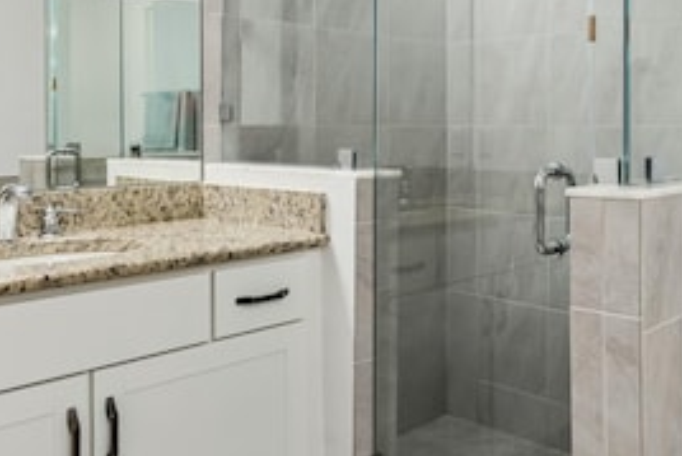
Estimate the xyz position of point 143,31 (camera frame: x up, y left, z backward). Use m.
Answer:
(0.56, 0.54, -2.34)

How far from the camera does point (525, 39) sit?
2.26 m

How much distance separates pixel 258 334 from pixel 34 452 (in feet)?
1.66

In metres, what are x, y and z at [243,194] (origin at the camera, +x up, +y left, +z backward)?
(0.10, 0.26, -2.30)

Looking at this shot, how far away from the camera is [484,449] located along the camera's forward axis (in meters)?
2.10

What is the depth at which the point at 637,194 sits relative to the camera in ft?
4.46

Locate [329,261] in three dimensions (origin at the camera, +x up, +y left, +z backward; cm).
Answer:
(-8, 2, -204)

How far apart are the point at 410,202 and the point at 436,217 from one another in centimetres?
10

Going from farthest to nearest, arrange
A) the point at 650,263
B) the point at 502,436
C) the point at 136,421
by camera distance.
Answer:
the point at 502,436, the point at 136,421, the point at 650,263

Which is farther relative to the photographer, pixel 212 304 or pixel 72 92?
pixel 72 92

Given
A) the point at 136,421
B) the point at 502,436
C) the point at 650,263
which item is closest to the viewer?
the point at 650,263

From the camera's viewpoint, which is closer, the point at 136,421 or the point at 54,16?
the point at 136,421

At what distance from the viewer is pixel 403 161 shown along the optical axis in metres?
2.10

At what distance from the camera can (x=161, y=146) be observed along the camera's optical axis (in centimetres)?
239

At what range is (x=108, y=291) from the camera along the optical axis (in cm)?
167

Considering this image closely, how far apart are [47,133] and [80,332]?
29.9 inches

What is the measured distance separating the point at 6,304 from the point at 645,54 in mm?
1262

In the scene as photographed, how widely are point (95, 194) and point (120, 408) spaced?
747 mm

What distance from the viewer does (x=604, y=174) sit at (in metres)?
1.50

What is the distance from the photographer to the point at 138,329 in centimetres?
172

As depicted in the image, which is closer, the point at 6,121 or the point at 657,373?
the point at 657,373

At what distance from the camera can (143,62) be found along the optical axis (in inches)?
92.7

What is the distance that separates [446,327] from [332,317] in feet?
1.06
